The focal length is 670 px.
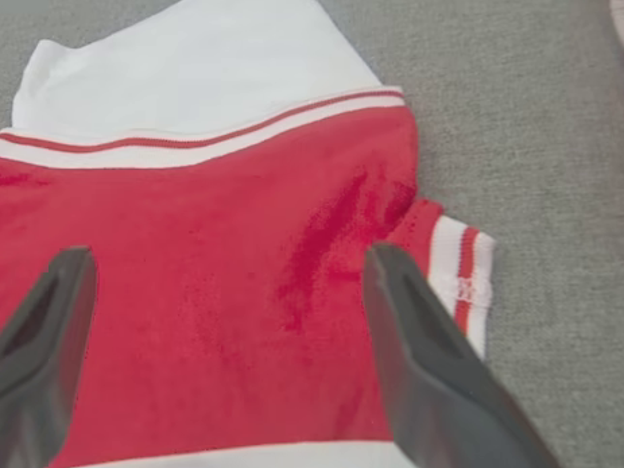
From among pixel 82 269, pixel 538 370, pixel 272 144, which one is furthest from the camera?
pixel 272 144

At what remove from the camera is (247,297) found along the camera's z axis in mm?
179

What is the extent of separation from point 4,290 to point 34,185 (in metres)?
0.04

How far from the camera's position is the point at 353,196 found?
18.2 centimetres

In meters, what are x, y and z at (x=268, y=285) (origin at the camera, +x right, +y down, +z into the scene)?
(-0.011, 0.013, 0.177)

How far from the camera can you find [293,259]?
177 mm

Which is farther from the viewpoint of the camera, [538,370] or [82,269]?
[538,370]

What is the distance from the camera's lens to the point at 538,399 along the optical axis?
0.15 metres

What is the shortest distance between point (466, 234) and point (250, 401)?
6.7 centimetres

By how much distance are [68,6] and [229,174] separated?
6.65 inches

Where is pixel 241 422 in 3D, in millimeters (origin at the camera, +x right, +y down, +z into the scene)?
(-17, 45, 164)

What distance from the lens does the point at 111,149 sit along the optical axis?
22.9cm

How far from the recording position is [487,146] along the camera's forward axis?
0.627 feet

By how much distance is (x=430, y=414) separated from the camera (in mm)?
83

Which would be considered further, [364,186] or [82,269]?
[364,186]

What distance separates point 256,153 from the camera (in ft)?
0.67

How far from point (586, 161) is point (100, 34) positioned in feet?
0.67

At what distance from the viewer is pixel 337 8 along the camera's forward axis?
24.0cm

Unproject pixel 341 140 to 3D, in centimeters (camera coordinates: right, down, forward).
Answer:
(0.9, -2.7, 19.4)

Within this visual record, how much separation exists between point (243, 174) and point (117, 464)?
88 mm

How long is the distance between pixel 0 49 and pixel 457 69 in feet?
0.73

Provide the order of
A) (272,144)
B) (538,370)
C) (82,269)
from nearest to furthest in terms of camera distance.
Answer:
(82,269)
(538,370)
(272,144)
